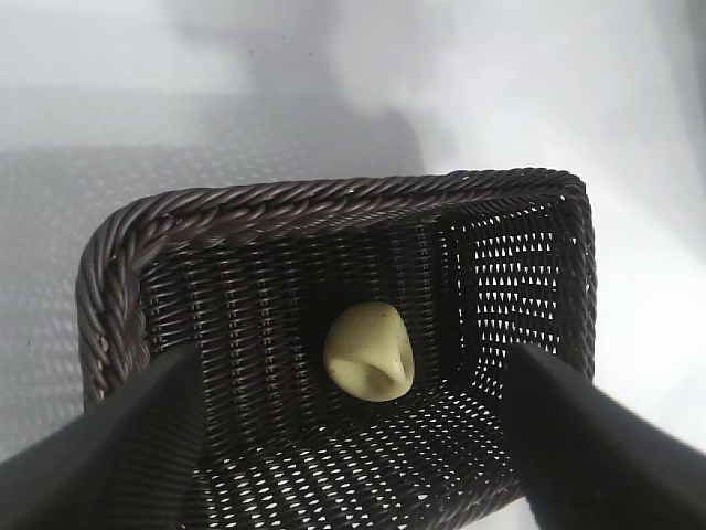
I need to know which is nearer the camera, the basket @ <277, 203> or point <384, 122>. the basket @ <277, 203>
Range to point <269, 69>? 0.338 m
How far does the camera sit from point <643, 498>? 0.077 m
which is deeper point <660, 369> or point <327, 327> point <660, 369>
